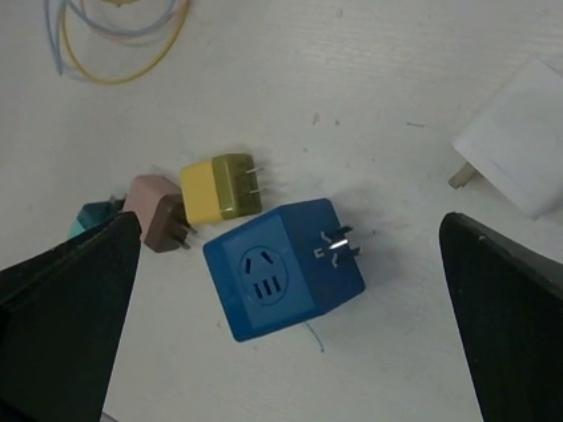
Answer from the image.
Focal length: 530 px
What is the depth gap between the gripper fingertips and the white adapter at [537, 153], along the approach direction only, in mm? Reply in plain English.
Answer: It's 70 millimeters.
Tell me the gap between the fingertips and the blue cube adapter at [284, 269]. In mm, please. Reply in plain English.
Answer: Distance is 125 millimeters.
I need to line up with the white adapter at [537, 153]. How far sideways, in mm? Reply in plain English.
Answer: Roughly 110 millimeters right.
